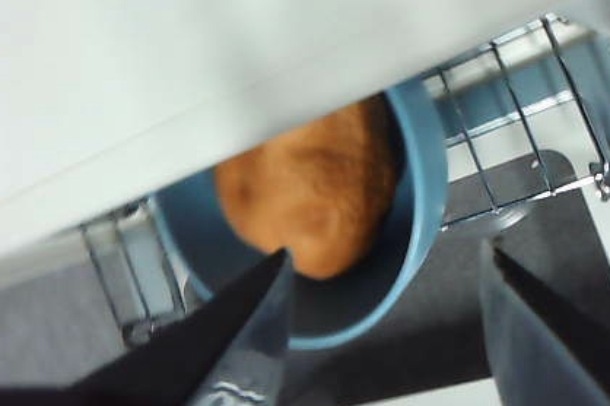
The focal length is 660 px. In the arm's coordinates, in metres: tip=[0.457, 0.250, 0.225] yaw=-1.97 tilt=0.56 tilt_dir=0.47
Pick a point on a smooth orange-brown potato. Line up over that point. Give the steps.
Smooth orange-brown potato: at (311, 187)
Spot straight below the gripper: (575, 184)
Offset right in the picture ≈ -0.065 m
Offset up in the picture ≈ 0.006 m
Picture right, in the arm's axes = (cos(yaw), sin(yaw)) = (cos(-1.97), sin(-1.97)) = (-0.389, -0.921)
Picture up, in the arm's axes = (-sin(yaw), cos(yaw)) = (0.921, -0.389)
Move = offset right × picture right + offset up × picture up = -0.065 × (-0.389, -0.921) + 0.006 × (0.921, -0.389) = (0.031, 0.058) m
Goal = tip + move = (0.457, 0.250) + (0.031, 0.058) = (0.488, 0.308) m
Length of the move = √(0.031² + 0.058²) = 0.066 m
Lined up before moving (within 0.02 m)? 0.066 ≥ 0.02, so no
